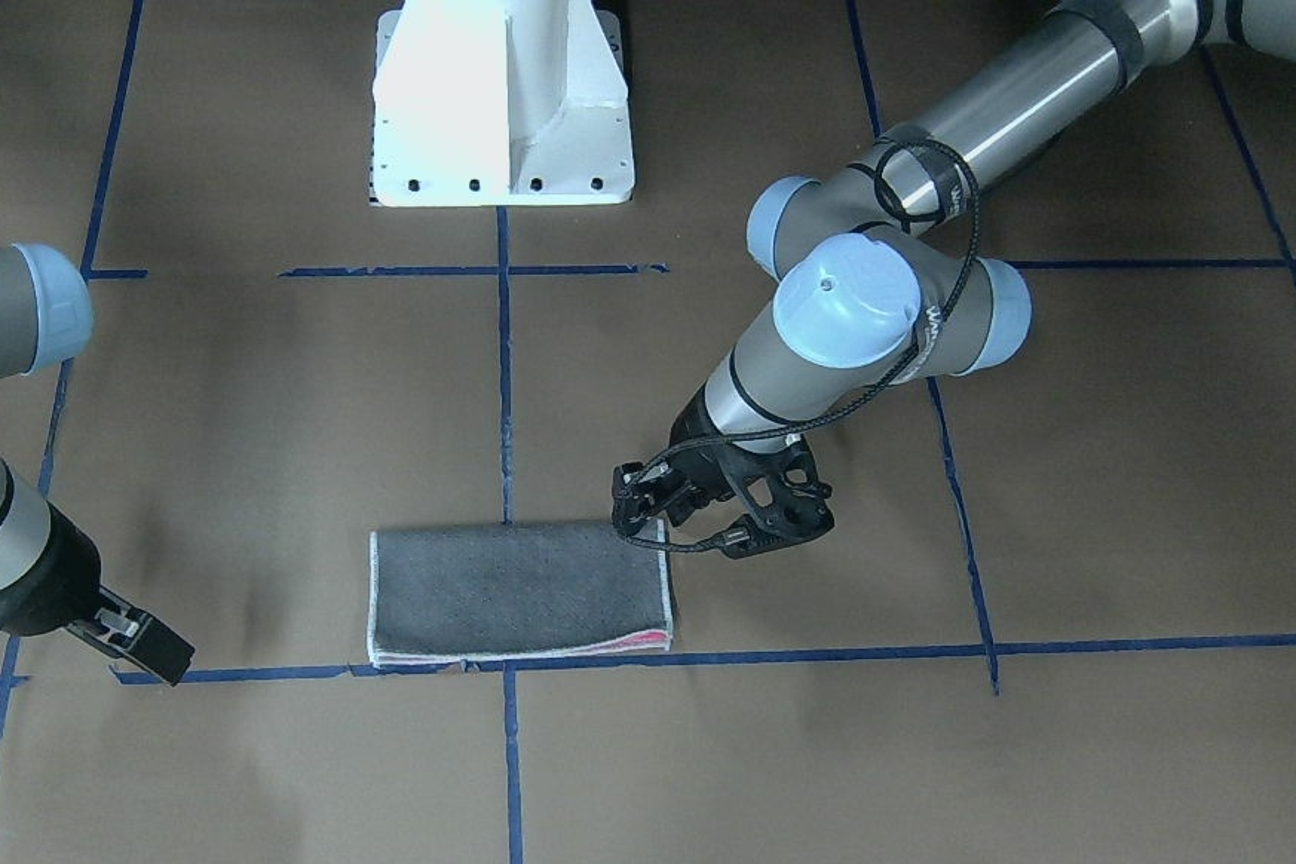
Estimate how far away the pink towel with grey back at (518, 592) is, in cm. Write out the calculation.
Actual span ≈ 24.9 cm
Endpoints: (367, 598), (668, 586)
Span in pixels = √((668 - 367)² + (598 - 586)²) = 301 px
Focal length ≈ 1020 px
Distance from the camera = focal length × actual span / span in pixels = 1020 × 24.9 / 301 = 84.4 cm
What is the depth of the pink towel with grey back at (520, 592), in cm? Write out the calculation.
Actual span ≈ 11.4 cm
Endpoints: (517, 525), (522, 659)
Span in pixels = √((522 - 517)² + (659 - 525)²) = 134 px
Distance from the camera = focal length × actual span / span in pixels = 1020 × 11.4 / 134 = 86.8 cm
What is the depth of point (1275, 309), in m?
1.02
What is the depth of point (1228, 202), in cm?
107.3
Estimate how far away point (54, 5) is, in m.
1.12
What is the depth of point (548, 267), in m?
1.00
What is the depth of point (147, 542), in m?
0.87
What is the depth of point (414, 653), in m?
0.82
